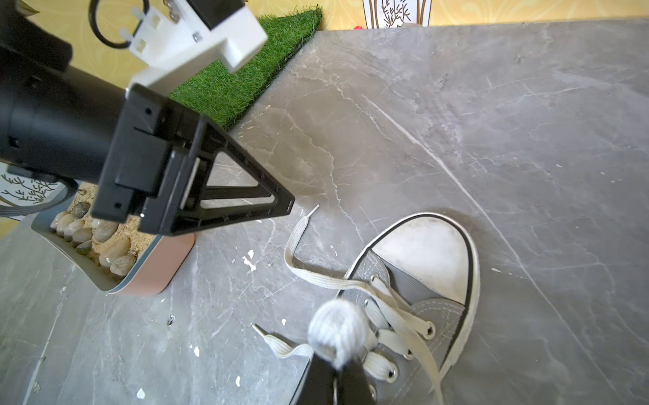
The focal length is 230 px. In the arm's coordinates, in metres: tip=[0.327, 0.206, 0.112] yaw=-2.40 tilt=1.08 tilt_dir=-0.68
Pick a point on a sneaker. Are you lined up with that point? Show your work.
Sneaker: at (413, 274)
Spot straight below the gripper: (368, 350)
Offset right in the picture ≈ 0.040 m
Offset up in the picture ≈ 0.039 m
Picture right, in the arm's axes = (cos(yaw), sin(yaw)) = (cos(-2.40), sin(-2.40)) = (-0.737, -0.675)
Picture up, in the arm's axes = (-sin(yaw), cos(yaw)) = (0.675, -0.737)
Move = offset right * picture right + offset up * picture up = 0.040 * (-0.737, -0.675) + 0.039 * (0.675, -0.737) = (-0.003, -0.056) m
New position = tip + move = (0.327, 0.206) + (-0.003, -0.056) = (0.324, 0.150) m
Length of the move = sqrt((-0.003)^2 + (-0.056)^2) = 0.056 m
Lined up (within 0.02 m)? 0.056 >= 0.02, so no
